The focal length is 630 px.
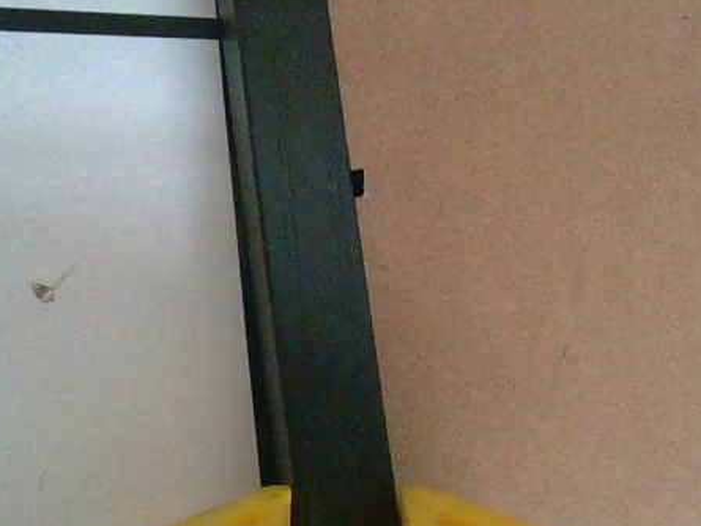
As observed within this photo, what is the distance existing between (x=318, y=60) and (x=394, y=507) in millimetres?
69

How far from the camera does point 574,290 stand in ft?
0.402

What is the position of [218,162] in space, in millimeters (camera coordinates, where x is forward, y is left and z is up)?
(105, 22, 17)

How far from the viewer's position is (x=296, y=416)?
86mm

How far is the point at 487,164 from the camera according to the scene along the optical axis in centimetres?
12.1

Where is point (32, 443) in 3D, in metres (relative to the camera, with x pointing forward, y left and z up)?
(0.090, 0.047, -0.027)

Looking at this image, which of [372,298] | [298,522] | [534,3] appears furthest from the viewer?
[534,3]

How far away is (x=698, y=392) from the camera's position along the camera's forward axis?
128mm

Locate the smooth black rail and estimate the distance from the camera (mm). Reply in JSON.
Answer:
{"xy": [300, 227], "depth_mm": 93}

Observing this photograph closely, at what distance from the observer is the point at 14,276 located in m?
0.093

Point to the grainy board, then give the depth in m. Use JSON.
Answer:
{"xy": [593, 227], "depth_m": 0.126}

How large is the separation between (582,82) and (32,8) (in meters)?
0.104

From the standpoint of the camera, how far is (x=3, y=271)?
9.2 cm

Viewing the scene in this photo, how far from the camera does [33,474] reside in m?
0.089

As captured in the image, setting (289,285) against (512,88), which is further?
(512,88)

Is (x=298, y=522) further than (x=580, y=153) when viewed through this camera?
No

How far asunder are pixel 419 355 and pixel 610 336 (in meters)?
0.041

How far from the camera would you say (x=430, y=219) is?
0.379 ft

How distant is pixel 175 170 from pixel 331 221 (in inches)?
1.13
